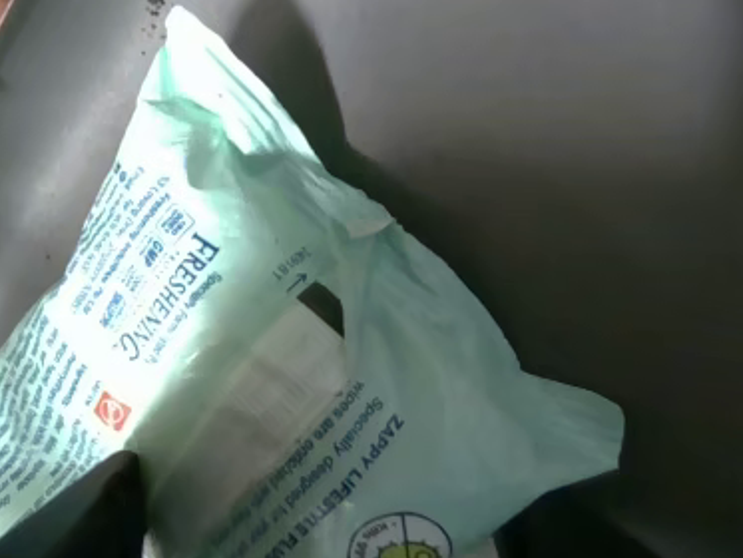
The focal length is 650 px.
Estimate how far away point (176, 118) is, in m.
0.089
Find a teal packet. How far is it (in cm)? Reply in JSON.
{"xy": [255, 341], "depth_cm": 8.2}
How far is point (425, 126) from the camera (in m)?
0.096
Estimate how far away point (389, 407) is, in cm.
7.8
